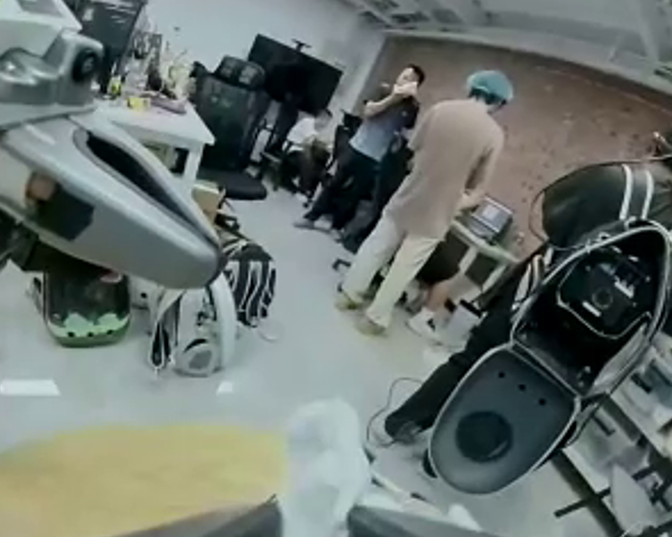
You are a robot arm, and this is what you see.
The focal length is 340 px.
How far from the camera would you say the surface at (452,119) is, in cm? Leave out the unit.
166.2
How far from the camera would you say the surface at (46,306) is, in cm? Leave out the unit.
97.3
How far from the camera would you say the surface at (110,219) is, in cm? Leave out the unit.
11.7
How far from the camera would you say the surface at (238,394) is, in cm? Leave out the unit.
124.4
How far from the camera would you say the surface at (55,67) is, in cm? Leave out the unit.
12.4
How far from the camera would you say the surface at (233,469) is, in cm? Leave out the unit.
26.2
